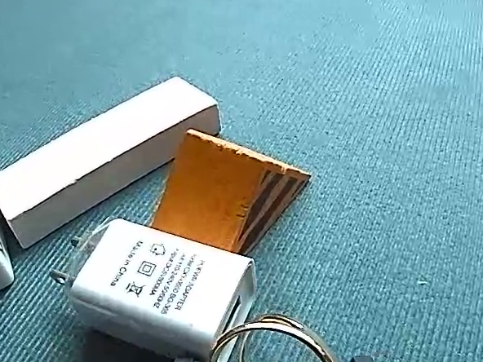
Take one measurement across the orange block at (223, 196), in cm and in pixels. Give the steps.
Physical size: about 3.8 cm
Opposite edges: (168, 176), (279, 217)
Size in the image = sqrt((279 - 168)^2 + (217 - 176)^2) = 118 px
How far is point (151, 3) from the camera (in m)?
0.30
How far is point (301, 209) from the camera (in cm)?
17.1
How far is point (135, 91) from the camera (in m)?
0.23
